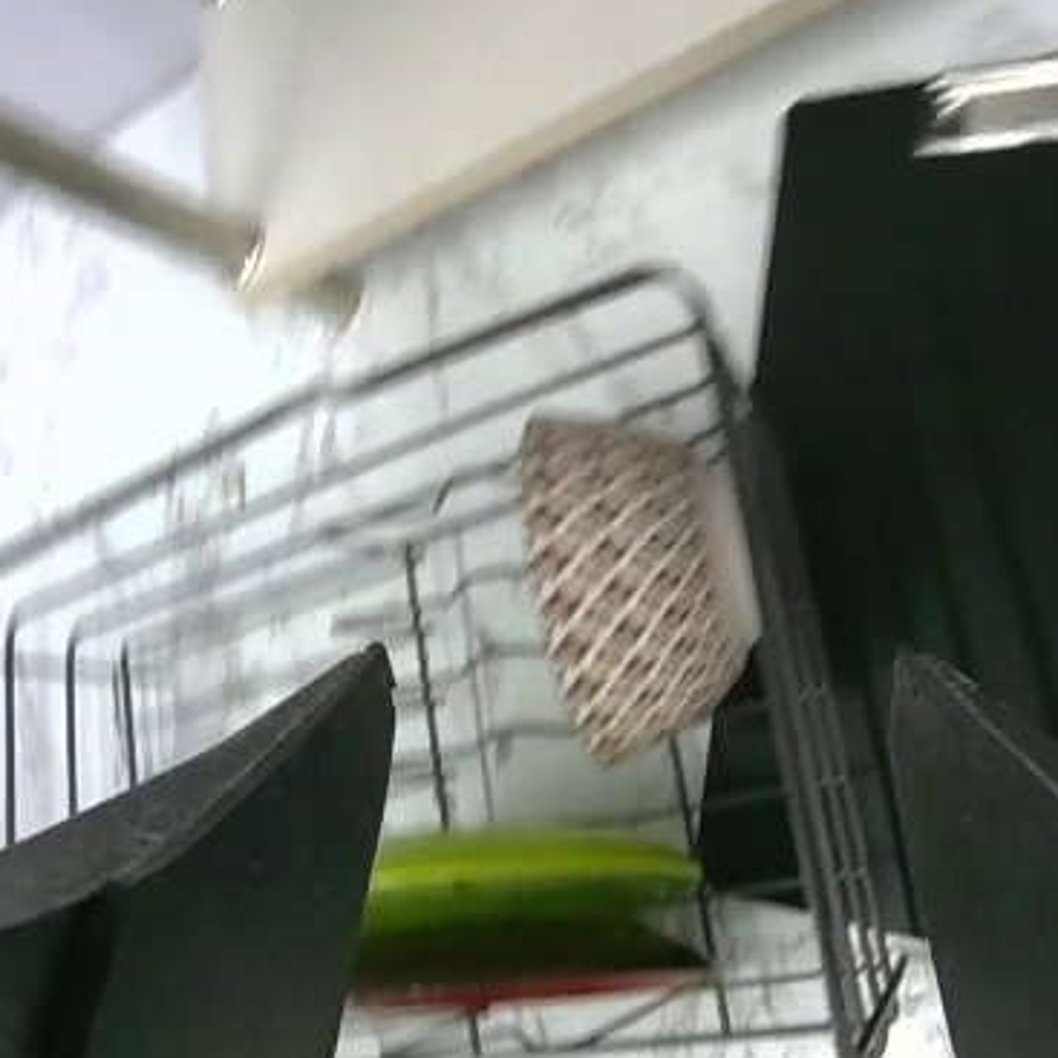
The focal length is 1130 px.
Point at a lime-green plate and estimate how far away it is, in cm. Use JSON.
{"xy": [471, 874], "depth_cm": 30.6}
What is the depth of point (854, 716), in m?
0.396
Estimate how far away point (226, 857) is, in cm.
9.1
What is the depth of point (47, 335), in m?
0.695
